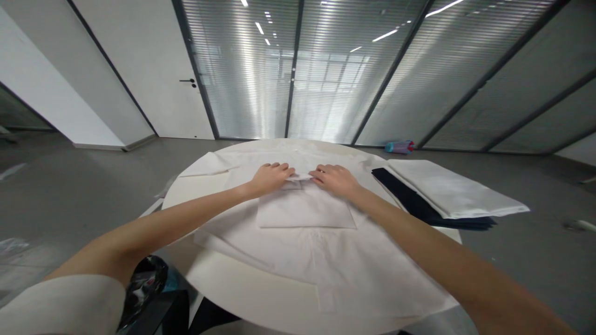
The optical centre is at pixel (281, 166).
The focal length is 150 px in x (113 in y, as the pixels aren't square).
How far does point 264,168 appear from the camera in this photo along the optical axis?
365mm

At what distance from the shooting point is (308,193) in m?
0.406

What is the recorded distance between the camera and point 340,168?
36.0 centimetres

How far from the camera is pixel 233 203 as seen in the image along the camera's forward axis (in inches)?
11.52

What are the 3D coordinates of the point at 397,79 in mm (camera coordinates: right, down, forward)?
(1579, -1575, 1998)

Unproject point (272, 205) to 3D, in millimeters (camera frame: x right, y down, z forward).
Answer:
(-20, 122, 357)

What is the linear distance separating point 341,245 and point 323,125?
5639 mm

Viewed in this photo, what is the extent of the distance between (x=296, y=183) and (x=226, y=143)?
2209 millimetres

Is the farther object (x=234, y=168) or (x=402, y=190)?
(x=234, y=168)

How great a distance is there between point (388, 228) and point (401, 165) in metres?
0.254

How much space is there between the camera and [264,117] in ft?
15.150

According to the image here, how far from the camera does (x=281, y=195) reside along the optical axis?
15.36 inches

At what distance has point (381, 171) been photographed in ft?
1.535

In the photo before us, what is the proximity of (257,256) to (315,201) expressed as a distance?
7.77 inches

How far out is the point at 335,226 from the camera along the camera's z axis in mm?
326

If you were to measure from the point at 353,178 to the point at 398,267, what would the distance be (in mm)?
226

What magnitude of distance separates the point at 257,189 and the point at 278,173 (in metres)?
0.069

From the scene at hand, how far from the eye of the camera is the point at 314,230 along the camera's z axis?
1.056 ft

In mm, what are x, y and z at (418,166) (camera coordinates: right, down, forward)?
(375, -4, 401)
